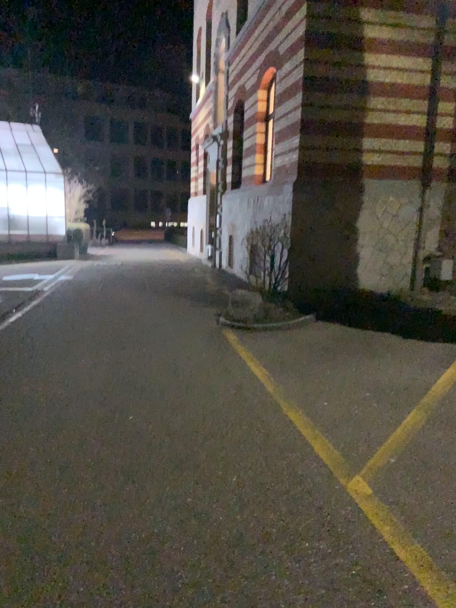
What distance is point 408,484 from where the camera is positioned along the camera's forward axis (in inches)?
119

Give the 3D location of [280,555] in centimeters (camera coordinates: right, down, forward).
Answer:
(25, 121, 237)

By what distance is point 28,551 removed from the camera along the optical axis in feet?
7.94

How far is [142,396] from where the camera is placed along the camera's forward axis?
4551mm

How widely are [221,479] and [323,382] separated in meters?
2.06

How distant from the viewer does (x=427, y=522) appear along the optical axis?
262 centimetres

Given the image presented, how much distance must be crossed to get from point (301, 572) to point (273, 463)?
1039 mm

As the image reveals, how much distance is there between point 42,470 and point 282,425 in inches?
68.5

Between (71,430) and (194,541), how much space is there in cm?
171

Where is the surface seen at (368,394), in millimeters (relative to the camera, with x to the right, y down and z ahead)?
(1267, 870, 4531)

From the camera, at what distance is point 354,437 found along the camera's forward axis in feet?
12.1

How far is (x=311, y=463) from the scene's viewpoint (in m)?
3.28

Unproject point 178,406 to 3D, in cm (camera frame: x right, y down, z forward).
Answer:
(-42, 93, 433)

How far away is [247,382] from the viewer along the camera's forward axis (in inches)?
195

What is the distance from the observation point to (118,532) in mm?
2559

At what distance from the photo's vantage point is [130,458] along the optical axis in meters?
3.37
